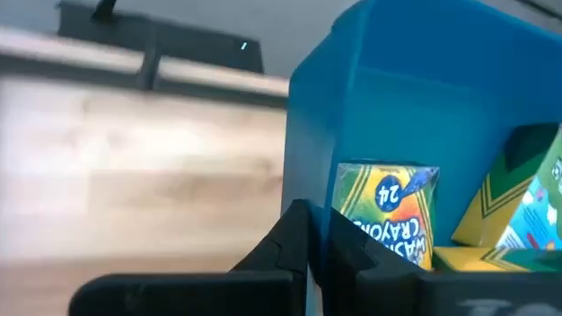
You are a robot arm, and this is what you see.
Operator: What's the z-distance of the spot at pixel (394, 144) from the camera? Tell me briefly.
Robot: Roughly 0.179 m from the viewpoint.
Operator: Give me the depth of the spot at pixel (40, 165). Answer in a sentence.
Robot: Its depth is about 0.304 m.
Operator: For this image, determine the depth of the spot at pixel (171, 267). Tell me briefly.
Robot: Around 0.355 m.
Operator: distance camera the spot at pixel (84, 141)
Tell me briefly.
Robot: Approximately 0.323 m.
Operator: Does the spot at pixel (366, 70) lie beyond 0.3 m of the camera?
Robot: No.
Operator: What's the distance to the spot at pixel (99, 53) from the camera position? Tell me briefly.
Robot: About 0.323 m from the camera.
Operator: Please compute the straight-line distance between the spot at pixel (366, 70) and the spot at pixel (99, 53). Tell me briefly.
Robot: Looks like 0.304 m.
